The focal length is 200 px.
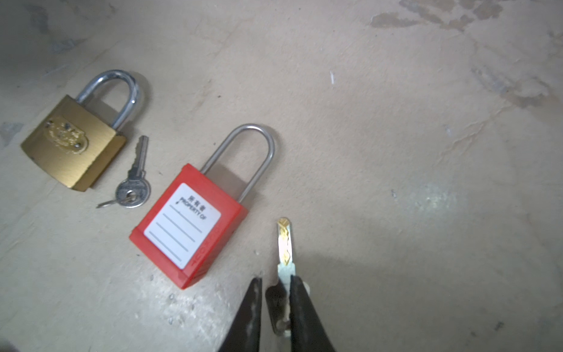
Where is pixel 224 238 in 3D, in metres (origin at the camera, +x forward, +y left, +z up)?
(0.106, 0.030, -0.031)

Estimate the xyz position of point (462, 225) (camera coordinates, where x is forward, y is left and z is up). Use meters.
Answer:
(0.117, -0.101, -0.026)

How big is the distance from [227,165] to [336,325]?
10.2 centimetres

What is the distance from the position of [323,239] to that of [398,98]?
0.323ft

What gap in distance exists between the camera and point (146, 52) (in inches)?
5.87

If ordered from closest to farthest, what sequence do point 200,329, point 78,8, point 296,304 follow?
point 296,304 → point 200,329 → point 78,8

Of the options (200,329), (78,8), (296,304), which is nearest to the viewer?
(296,304)

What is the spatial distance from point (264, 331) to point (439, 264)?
0.10m

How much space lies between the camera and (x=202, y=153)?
0.13m

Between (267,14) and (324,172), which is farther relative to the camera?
(267,14)

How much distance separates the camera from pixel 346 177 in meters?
0.12

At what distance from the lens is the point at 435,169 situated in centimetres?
12.5

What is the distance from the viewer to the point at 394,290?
0.11 meters

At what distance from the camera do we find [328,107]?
0.444 feet

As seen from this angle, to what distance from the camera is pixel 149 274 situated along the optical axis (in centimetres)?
11.4

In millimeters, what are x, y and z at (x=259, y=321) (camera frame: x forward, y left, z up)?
(82, 9, -54)

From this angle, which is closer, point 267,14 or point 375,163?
point 375,163

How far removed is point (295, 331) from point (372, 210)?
0.236ft

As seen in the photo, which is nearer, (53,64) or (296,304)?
(296,304)

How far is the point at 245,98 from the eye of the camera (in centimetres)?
13.8

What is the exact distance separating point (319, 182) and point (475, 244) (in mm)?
89

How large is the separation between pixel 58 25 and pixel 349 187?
0.25 m

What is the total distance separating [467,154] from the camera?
126 mm
